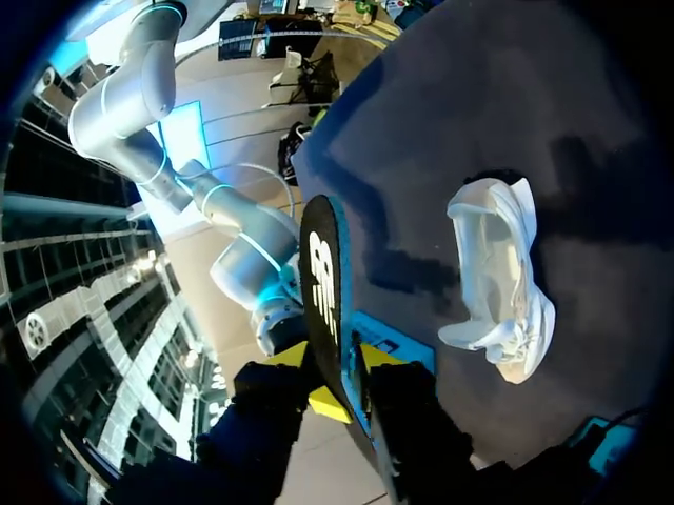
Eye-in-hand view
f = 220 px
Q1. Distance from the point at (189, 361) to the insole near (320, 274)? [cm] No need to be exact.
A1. Roughly 707 cm.

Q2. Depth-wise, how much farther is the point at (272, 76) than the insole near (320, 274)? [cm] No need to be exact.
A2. Roughly 155 cm.

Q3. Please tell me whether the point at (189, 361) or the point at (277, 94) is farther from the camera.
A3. The point at (189, 361).

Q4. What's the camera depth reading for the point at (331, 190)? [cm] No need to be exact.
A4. Roughly 69 cm.

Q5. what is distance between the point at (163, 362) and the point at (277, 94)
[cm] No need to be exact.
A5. Roughly 616 cm.

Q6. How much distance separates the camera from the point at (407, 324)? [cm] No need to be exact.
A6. Roughly 52 cm.

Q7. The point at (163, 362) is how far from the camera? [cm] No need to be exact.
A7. Roughly 397 cm.

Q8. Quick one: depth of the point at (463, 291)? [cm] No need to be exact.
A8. Roughly 22 cm.

